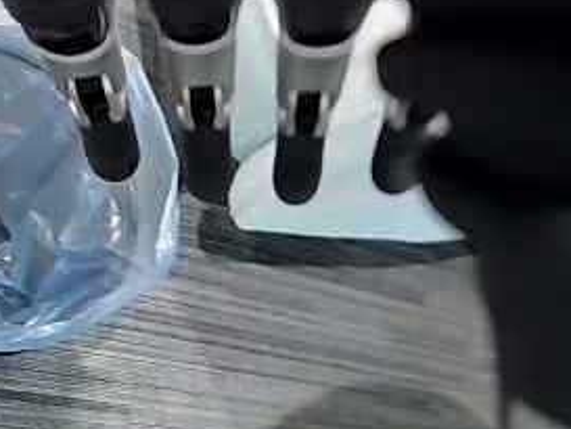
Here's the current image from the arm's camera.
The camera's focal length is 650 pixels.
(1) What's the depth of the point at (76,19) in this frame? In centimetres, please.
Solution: 12
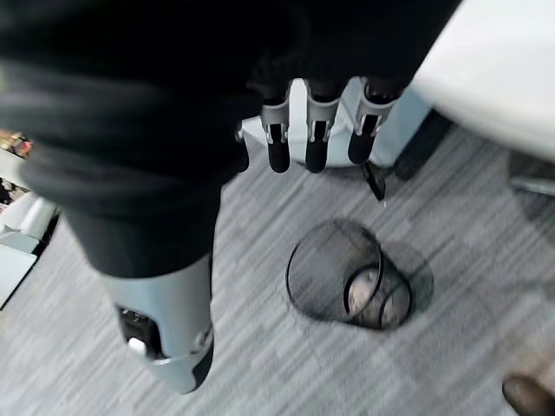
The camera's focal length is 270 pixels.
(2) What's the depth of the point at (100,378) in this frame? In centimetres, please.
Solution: 137
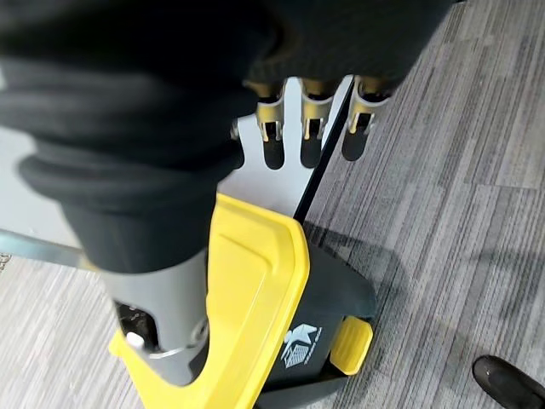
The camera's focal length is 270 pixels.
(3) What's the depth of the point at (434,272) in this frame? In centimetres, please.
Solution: 58
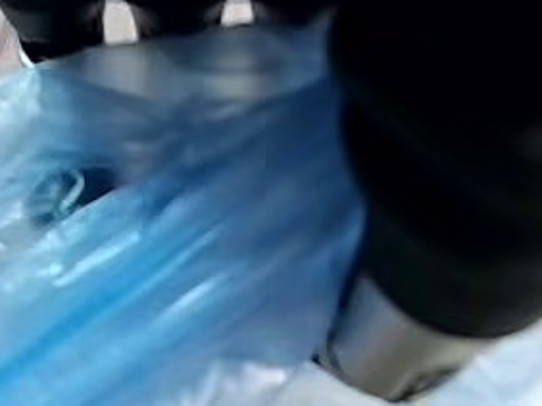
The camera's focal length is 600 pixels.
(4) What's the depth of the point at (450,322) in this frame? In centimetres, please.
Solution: 9
